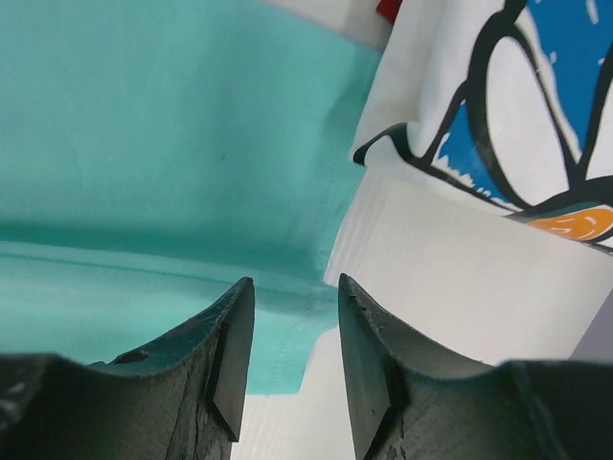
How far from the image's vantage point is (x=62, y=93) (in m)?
0.14

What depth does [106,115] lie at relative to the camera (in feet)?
0.50

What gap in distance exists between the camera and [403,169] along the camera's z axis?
14.2 centimetres

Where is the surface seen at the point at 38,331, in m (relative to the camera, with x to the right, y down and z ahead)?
(-0.126, 0.046, 0.174)

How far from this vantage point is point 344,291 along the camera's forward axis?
12.4 cm

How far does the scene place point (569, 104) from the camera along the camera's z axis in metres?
0.14

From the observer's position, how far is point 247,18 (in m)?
0.15

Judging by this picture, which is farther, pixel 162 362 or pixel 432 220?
pixel 432 220

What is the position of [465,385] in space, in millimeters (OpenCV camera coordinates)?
(18, 17, 42)

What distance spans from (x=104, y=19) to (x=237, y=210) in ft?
0.30

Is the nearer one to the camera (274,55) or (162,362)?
(162,362)

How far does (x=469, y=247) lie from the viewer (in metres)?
0.24

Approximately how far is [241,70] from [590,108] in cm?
14.0

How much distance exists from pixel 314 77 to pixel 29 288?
16.0 cm

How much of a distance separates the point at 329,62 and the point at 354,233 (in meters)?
0.09

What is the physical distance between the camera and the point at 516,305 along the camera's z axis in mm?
271

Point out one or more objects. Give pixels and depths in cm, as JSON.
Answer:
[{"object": "teal cloth", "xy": [163, 125], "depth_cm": 16.0}]

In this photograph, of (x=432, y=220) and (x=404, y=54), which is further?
(x=432, y=220)
